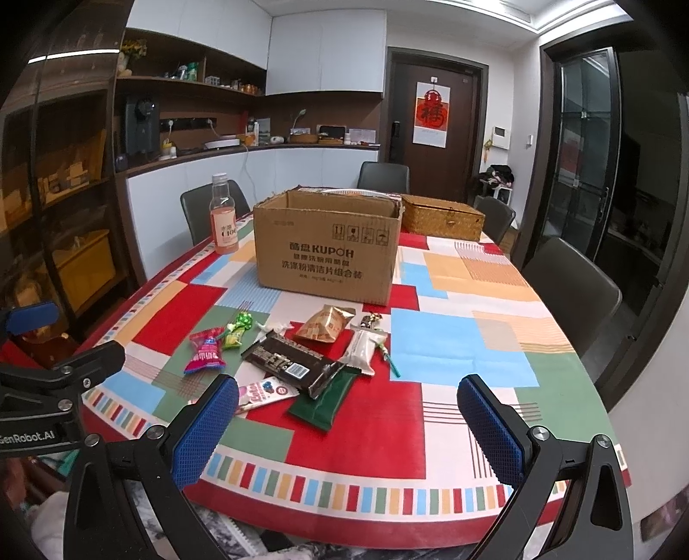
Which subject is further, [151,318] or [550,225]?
[550,225]

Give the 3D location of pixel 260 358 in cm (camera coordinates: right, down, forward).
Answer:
(-10.8, 7.5, 30.8)

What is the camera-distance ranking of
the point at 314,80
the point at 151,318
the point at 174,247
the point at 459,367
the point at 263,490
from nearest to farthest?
the point at 263,490 < the point at 459,367 < the point at 151,318 < the point at 174,247 < the point at 314,80

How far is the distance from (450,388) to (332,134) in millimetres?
2417

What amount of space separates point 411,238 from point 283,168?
1.833m

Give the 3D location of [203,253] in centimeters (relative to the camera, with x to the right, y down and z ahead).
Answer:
(-36.1, -11.0, 58.7)

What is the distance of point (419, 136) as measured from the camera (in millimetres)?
2201

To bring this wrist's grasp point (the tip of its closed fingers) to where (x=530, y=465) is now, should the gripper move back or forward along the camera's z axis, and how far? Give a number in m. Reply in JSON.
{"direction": "back", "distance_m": 0.079}

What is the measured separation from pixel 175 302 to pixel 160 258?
0.841m

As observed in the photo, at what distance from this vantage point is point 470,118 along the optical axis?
6.574ft

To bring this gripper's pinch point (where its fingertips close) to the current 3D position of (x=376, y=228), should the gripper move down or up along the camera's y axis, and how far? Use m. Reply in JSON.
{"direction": "up", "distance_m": 0.133}

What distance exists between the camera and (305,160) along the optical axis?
2049 mm

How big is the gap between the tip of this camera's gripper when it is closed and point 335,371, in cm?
17.0

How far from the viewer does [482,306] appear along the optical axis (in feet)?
1.500

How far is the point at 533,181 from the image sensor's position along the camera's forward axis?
1546mm

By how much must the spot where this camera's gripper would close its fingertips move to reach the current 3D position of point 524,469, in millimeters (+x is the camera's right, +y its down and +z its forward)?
(50, 13, -77)

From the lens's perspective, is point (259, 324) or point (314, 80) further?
point (314, 80)

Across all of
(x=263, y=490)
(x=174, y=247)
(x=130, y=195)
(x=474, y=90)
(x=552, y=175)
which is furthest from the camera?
(x=474, y=90)

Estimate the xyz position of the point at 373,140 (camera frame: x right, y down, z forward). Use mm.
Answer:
(231, -1426, 2110)

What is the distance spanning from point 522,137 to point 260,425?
2602mm

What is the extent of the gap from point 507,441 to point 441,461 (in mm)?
198

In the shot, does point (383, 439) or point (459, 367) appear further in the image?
point (459, 367)

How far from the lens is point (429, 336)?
0.381m

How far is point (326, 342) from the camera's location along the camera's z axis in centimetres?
36.1

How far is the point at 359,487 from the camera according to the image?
0.638 feet

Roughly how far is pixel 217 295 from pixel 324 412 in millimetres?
308

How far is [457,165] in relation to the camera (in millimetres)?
2294
